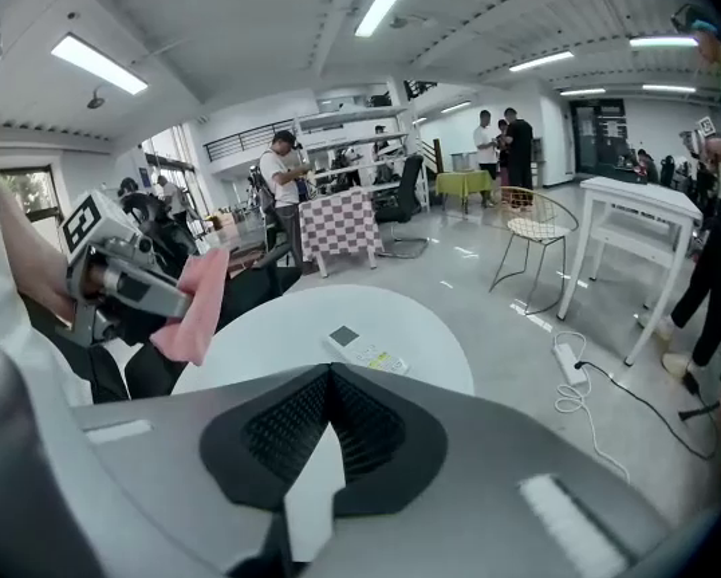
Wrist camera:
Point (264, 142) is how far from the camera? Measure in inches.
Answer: 186.6 inches
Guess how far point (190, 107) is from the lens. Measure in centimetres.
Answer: 166.4 centimetres
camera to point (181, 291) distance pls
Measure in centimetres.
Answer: 15.2 centimetres
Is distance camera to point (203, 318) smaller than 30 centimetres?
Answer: Yes
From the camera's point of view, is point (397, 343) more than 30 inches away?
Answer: No
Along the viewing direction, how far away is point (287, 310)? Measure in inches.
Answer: 17.8 inches
